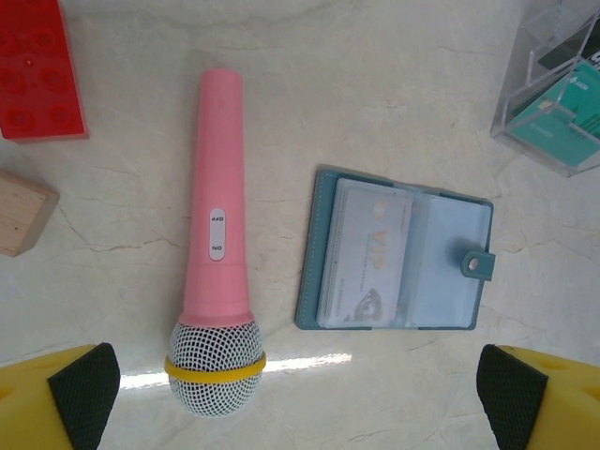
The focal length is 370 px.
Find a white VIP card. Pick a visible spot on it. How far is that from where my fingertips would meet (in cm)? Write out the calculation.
Where the fingertips would meet: at (297, 365), depth ~ 9.3 cm
White VIP card: at (366, 255), depth ~ 24.6 cm
Forward = object depth - fingertip depth = 24.6 - 9.3 = 15.3 cm
Right of the fingertips ~ 4.7 cm
Down from the fingertips ~ -1.6 cm
Total distance = sqrt(forward**2 + right**2 + down**2) = sqrt(15.3**2 + 4.7**2 + (-1.6)**2) = 16.1 cm
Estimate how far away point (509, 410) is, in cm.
8.0
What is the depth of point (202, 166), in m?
0.193
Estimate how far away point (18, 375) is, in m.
0.072
